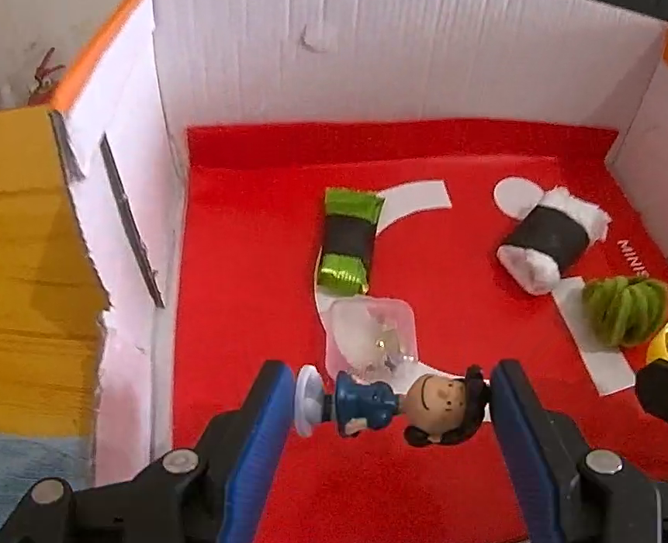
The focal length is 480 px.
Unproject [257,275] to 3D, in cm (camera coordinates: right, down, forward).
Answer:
(-3.4, 0.2, 20.8)

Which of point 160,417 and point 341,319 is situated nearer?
point 160,417

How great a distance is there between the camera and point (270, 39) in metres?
0.199

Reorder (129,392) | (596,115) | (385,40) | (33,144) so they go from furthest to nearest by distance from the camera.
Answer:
(33,144) → (596,115) → (385,40) → (129,392)

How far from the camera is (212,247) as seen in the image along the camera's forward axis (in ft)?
0.708

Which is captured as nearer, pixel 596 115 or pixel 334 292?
pixel 334 292

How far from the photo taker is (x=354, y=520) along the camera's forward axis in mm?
143

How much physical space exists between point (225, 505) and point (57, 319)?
0.546ft

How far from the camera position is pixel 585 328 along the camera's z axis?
19.5 centimetres

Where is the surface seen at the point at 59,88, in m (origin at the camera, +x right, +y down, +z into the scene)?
(-0.071, -0.045, 0.100)

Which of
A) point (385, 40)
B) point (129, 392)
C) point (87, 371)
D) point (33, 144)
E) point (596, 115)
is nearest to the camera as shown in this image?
point (129, 392)

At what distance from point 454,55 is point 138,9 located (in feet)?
0.495

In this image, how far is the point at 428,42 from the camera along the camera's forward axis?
0.209 meters

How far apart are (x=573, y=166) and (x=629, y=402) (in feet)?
0.523

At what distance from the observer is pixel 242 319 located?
0.193m

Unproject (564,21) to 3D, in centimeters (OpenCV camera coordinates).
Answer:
(11.6, -13.0, 20.0)

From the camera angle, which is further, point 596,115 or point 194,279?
point 596,115

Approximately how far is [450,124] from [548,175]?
0.070 meters

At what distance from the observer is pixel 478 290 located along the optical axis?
20.8 cm

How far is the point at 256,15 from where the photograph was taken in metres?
0.189

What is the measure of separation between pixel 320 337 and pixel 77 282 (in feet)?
0.405

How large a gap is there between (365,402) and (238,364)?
7.7 centimetres

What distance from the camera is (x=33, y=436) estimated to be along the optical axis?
6.21 inches
